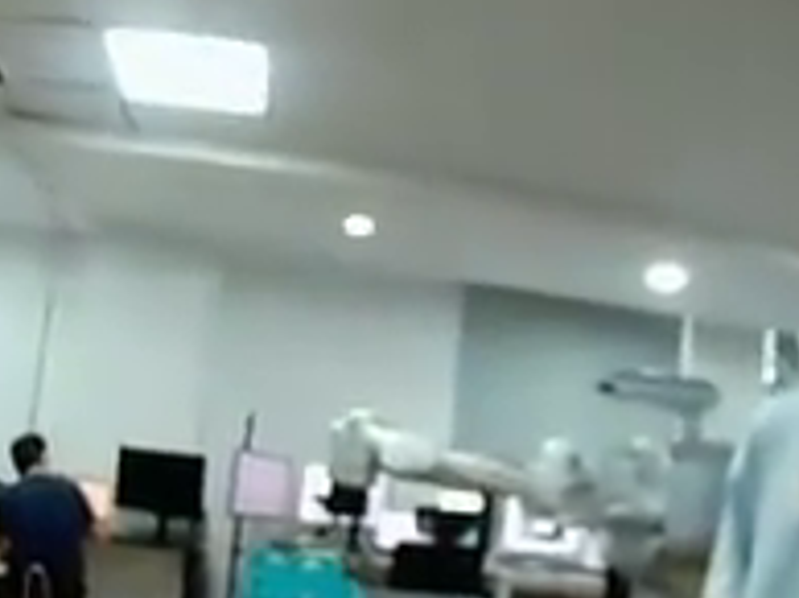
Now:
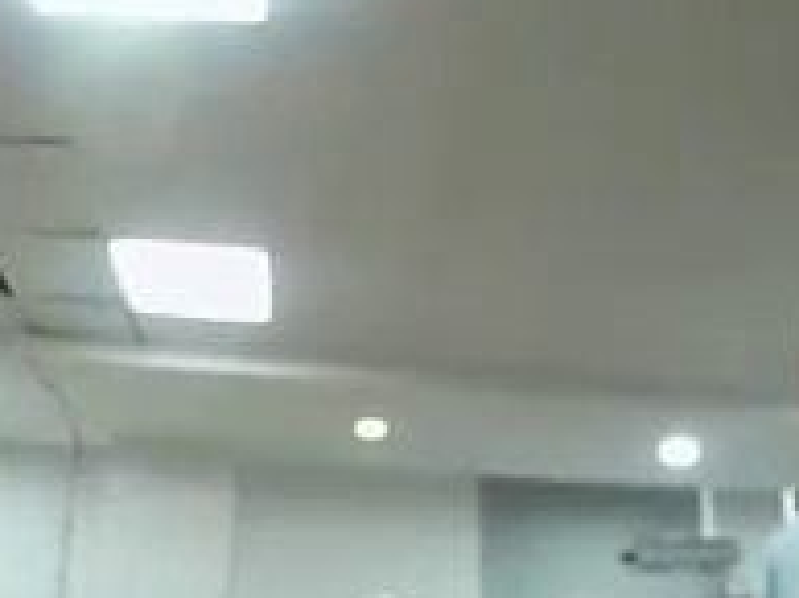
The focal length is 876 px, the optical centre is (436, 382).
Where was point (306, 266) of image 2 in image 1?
[304, 66]
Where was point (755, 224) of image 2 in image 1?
[770, 69]
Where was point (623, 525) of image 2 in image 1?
[602, 340]
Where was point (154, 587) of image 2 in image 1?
[130, 375]
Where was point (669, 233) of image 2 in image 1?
[680, 65]
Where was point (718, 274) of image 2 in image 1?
[726, 112]
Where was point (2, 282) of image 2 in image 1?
out of view
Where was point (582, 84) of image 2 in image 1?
out of view
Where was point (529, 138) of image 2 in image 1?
out of view
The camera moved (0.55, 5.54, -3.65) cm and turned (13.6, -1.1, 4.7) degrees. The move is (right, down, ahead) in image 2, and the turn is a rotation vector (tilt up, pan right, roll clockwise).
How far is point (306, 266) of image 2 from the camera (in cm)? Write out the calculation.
Same point in image 1: (304, 66)
Lens distortion: too large to triangulate
Estimated depth ≈ 326.6 cm
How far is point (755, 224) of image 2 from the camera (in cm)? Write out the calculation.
Same point in image 1: (770, 69)
Lens distortion: too large to triangulate
Estimated depth ≈ 288.4 cm
